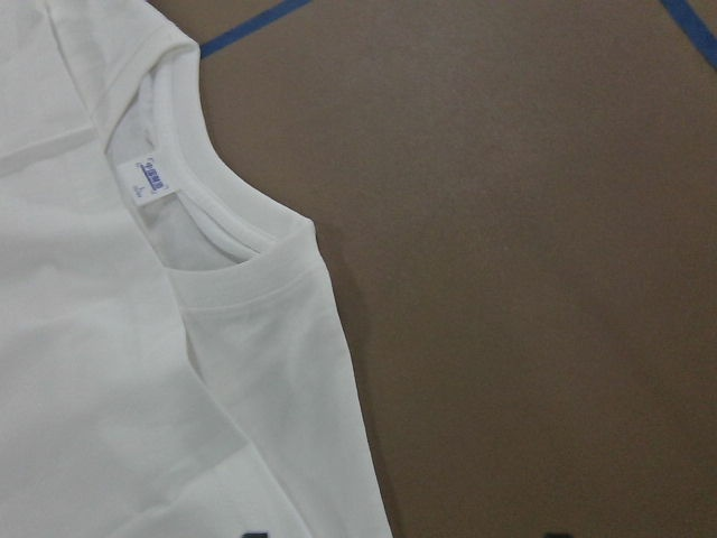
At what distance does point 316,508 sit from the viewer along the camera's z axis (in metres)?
0.23

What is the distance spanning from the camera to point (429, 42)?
278mm

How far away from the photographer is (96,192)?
0.30 meters

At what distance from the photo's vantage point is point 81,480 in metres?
0.24

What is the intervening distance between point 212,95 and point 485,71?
15.6 centimetres

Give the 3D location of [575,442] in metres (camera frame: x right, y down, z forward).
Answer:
(0.088, 0.072, 0.212)

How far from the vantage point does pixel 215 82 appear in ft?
1.00

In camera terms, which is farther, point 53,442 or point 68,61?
point 68,61

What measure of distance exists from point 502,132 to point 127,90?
8.86 inches

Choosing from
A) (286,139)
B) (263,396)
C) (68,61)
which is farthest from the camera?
(68,61)

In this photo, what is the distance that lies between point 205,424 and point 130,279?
0.10 metres

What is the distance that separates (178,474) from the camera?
224mm

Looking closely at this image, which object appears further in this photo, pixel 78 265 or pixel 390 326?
pixel 78 265

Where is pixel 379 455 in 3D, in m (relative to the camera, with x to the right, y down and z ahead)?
(0.009, 0.083, 0.229)

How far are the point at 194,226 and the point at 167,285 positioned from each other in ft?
0.11

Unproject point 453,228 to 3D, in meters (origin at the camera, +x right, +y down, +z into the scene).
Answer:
(0.045, -0.019, 0.248)

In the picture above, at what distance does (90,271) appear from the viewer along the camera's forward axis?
284 mm

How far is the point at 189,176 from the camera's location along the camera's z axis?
0.944ft

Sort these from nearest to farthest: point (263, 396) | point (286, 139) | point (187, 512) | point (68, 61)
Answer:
point (187, 512) < point (263, 396) < point (286, 139) < point (68, 61)

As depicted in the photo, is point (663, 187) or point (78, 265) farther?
point (78, 265)

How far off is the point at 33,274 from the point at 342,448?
201 millimetres

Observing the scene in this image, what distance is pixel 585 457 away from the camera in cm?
21.0

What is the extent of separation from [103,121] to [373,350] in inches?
8.61
